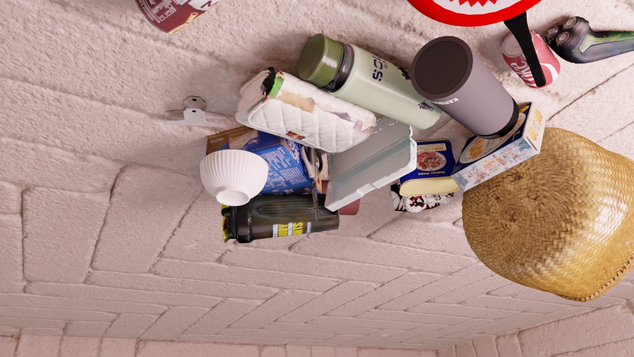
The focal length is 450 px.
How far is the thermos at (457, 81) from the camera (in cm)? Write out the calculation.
Opposite edges: (424, 45), (503, 136)
Actual size parallel to the image plane ≈ 17.6 cm
Apparent size = √((503 − 424)² + (136 − 45)²) = 121 px
Depth = focal length × actual size ÷ apparent size = 450 × 17.6 ÷ 121 = 65.5 cm
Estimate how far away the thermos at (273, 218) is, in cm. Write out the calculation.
Opposite edges: (222, 229), (338, 212)
Actual size parallel to the image plane ≈ 22.4 cm
Apparent size = √((338 − 222)² + (229 − 212)²) = 117 px
Depth = focal length × actual size ÷ apparent size = 450 × 22.4 ÷ 117 = 86.2 cm
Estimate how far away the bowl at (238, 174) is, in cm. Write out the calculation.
Opposite edges: (199, 174), (268, 174)
Actual size parallel to the image plane ≈ 11.7 cm
Apparent size = 268 − 199 = 69 px
Depth = focal length × actual size ÷ apparent size = 450 × 11.7 ÷ 69 = 76.3 cm
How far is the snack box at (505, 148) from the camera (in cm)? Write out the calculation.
Opposite edges: (451, 177), (544, 122)
Actual size parallel to the image plane ≈ 18.8 cm
Apparent size = √((544 − 451)² + (177 − 122)²) = 108 px
Depth = focal length × actual size ÷ apparent size = 450 × 18.8 ÷ 108 = 78.3 cm
